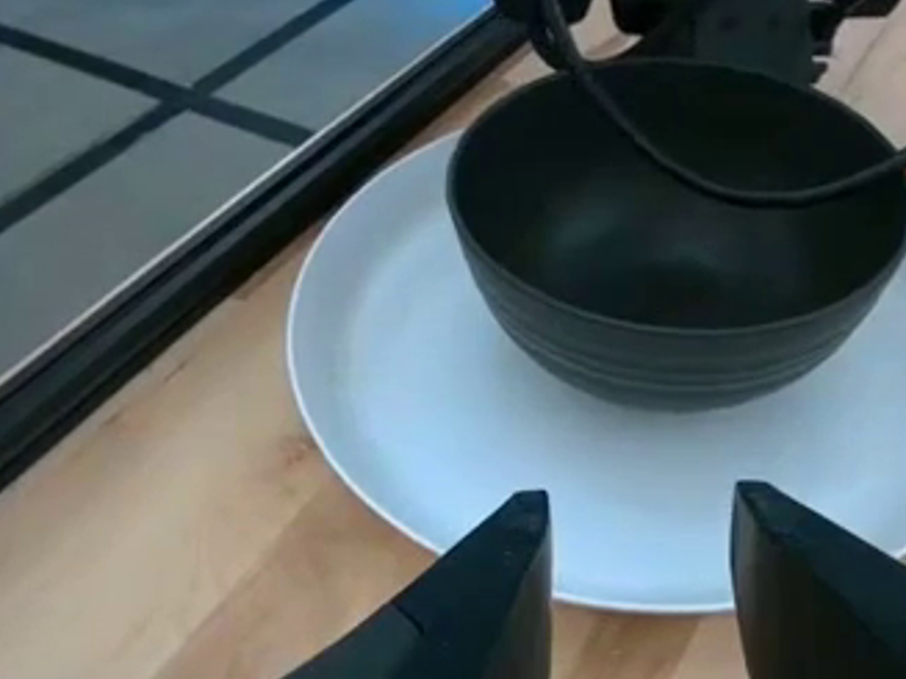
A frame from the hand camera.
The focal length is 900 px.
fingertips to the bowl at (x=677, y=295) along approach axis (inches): 9.0
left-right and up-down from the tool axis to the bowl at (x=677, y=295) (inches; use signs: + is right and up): [1.4, -1.3]
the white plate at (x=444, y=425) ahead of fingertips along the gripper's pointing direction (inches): 7.4
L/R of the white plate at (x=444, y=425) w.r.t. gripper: left
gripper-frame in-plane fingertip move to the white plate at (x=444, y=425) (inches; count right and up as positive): [-1.9, -2.7]
